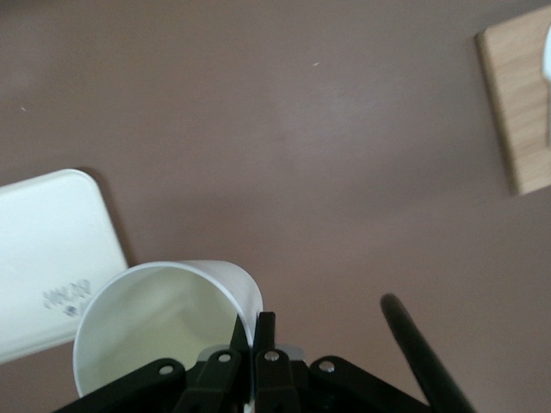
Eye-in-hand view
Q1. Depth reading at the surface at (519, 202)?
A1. 49.6 centimeters

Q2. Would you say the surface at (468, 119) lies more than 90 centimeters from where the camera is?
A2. Nope

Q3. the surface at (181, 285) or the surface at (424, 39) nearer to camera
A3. The surface at (181, 285)

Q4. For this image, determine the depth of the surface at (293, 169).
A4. 46.1 centimeters

